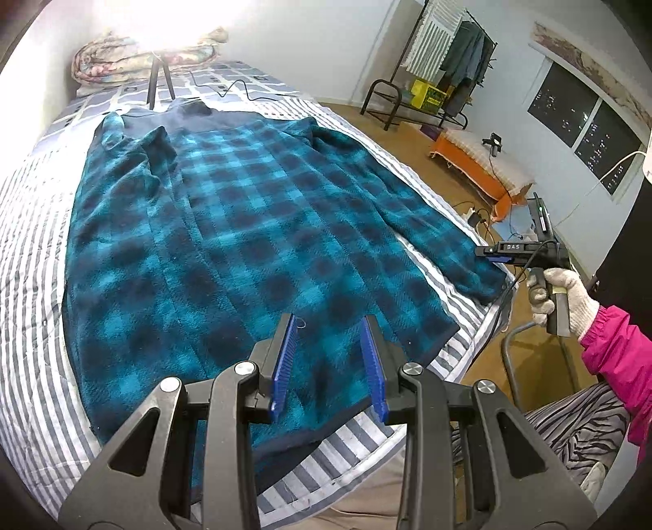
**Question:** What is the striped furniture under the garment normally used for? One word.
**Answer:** Sleeping

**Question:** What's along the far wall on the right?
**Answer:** Clothes rack, yellow box, orange bench, window

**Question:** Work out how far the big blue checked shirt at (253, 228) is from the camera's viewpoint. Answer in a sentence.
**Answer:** It's about 27.6 cm away.

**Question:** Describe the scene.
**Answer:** A bedroom is seen from a gripper's camera, with a long-sleeved checked garment spread out on a striped bed. A person in a bright pink sleeve and a pale glove holds a black handheld device on the right. Behind them are a rack of hanging clothes, a low orange seat and a dark window.

